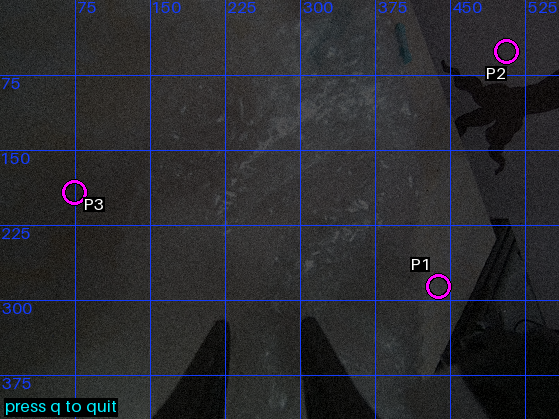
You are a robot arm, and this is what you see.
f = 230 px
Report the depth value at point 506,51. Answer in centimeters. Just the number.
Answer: 44.9
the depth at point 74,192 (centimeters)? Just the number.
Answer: 12.8
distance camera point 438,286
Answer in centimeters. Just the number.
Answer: 35.3
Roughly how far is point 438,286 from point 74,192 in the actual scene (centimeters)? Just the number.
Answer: 42.5
